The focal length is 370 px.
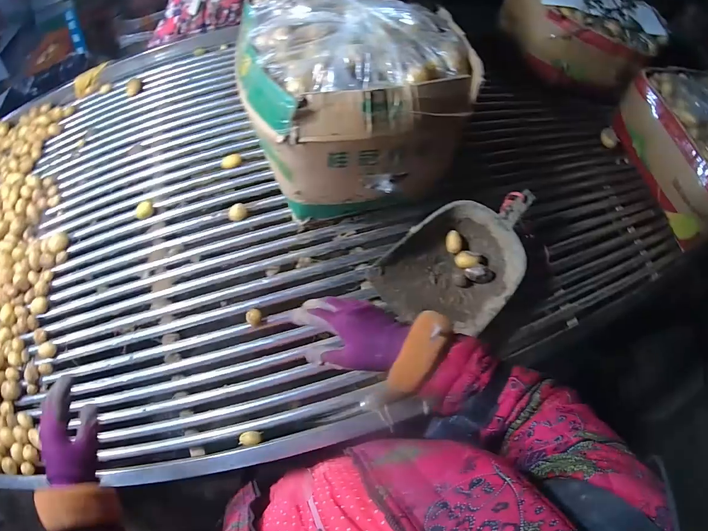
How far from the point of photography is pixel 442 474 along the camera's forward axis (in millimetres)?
234

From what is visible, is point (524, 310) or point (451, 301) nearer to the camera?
point (451, 301)

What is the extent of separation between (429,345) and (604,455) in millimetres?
212

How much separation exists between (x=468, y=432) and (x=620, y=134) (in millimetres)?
901

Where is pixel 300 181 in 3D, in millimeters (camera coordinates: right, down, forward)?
(-79, -122, 530)

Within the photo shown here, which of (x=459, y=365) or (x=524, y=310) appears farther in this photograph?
(x=524, y=310)

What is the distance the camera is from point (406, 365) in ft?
1.24

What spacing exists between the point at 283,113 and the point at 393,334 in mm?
300

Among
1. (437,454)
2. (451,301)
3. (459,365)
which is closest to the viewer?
(437,454)

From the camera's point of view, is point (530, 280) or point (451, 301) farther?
point (530, 280)

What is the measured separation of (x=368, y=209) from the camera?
66.1cm

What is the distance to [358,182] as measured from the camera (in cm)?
54.1

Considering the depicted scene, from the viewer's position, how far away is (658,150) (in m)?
0.61

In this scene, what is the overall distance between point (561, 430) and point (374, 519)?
0.18 m

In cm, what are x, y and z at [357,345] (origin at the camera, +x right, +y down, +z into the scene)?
(0.3, 8.9, 40.9)

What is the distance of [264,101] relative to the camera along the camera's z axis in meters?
0.45

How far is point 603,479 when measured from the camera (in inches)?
6.87

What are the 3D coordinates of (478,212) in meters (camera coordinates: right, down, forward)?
(0.206, -0.088, 0.590)

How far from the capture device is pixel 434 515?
0.20m

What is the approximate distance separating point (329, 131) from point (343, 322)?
0.24 metres

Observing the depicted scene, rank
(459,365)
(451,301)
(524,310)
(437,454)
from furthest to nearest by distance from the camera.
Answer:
(524,310) → (451,301) → (459,365) → (437,454)

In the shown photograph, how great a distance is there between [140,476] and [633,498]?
1.887 ft

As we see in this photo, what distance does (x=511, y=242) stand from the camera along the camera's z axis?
1.893 ft
